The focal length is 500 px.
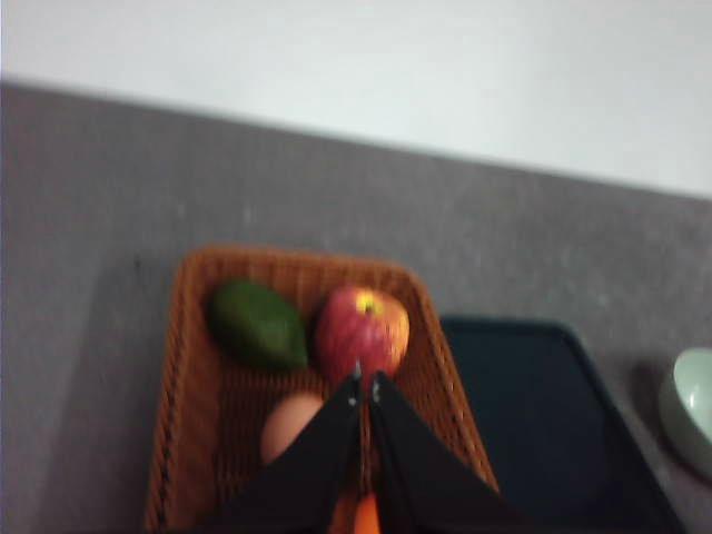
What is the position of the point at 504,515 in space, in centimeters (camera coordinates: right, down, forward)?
(1.9, 3.5, 7.1)

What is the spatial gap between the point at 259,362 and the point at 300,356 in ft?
0.095

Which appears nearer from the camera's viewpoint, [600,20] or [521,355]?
[521,355]

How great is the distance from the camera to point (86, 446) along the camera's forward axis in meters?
0.320

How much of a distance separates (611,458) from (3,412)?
0.458 meters

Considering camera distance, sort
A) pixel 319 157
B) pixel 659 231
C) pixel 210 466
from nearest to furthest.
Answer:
pixel 210 466, pixel 319 157, pixel 659 231

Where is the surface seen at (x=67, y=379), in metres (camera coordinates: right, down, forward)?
(-0.207, 0.078, 0.347)

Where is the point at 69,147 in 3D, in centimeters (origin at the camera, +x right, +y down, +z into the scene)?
(-30.3, -12.0, 51.3)

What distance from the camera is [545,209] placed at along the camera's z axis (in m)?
0.721

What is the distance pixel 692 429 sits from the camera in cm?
43.7

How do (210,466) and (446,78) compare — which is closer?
(210,466)

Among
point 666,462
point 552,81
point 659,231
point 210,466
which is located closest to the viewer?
point 210,466

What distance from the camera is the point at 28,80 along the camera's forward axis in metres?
0.571

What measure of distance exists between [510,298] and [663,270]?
28.8 cm

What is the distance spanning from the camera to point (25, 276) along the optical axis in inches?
15.49

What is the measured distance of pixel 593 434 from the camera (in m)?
0.447

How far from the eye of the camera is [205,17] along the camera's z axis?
0.565m

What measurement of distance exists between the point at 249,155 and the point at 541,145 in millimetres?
449

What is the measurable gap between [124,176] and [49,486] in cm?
30.8

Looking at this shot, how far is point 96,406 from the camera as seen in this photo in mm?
339

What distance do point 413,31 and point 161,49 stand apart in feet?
0.971

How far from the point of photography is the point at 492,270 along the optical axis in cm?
57.9

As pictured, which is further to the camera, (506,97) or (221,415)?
(506,97)
